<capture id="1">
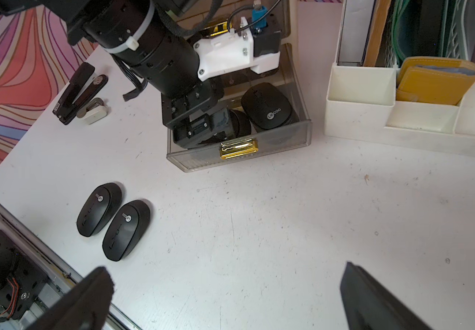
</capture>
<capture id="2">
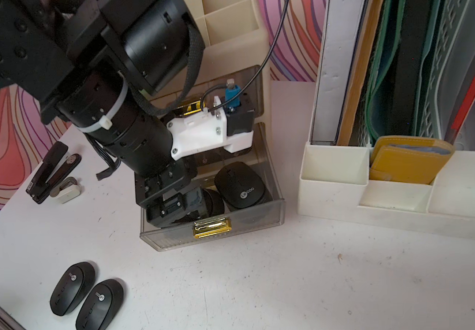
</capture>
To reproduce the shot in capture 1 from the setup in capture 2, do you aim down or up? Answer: down
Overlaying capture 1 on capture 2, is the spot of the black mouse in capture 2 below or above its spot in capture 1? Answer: below
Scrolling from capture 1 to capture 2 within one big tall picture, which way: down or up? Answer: up
